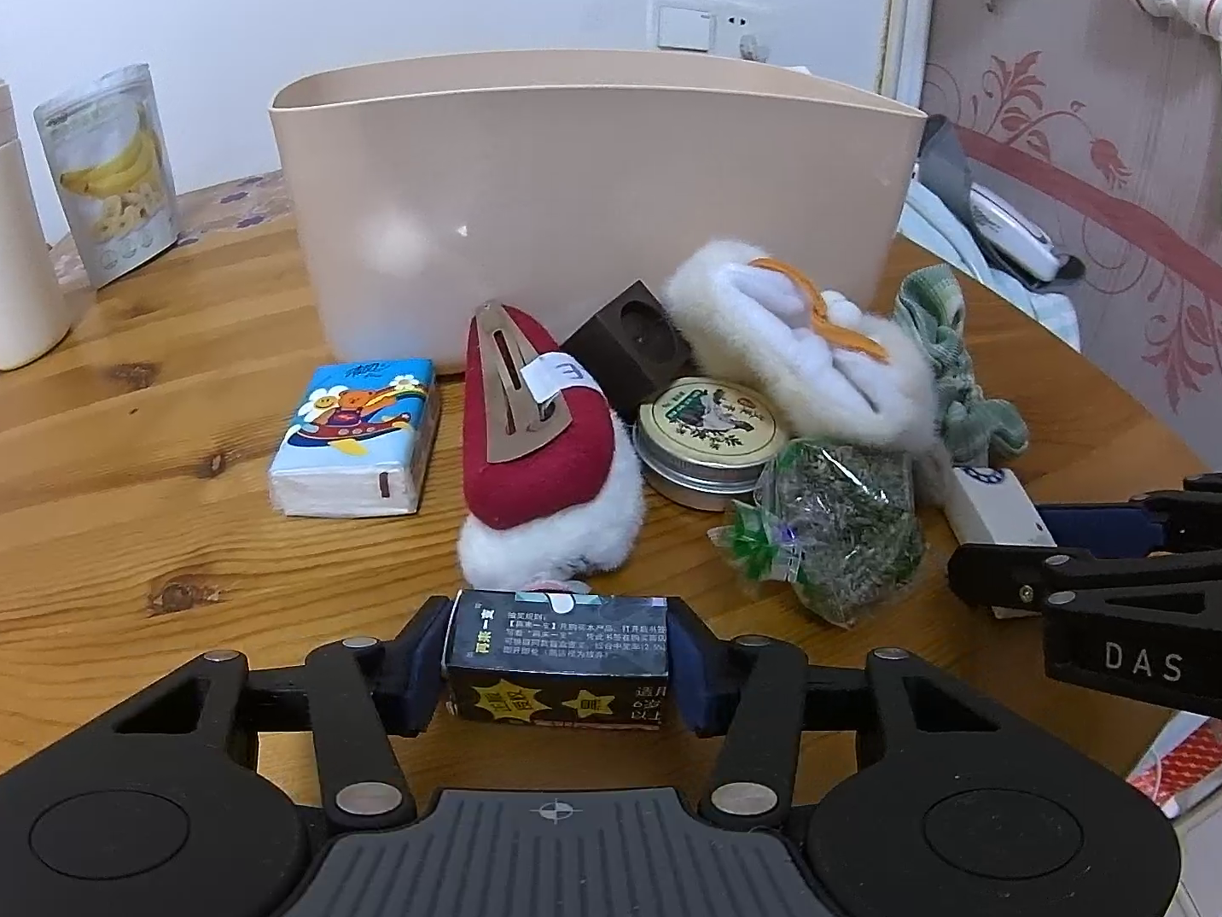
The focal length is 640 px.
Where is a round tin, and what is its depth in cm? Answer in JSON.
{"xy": [700, 440], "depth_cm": 19.9}
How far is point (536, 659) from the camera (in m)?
0.14
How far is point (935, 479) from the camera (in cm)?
18.7
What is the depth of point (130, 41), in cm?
42.2
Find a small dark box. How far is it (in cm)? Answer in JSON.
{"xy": [559, 670], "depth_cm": 13.3}
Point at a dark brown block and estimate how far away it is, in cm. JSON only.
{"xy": [632, 337], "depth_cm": 21.1}
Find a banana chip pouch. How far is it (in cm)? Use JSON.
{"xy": [115, 166], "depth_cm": 34.5}
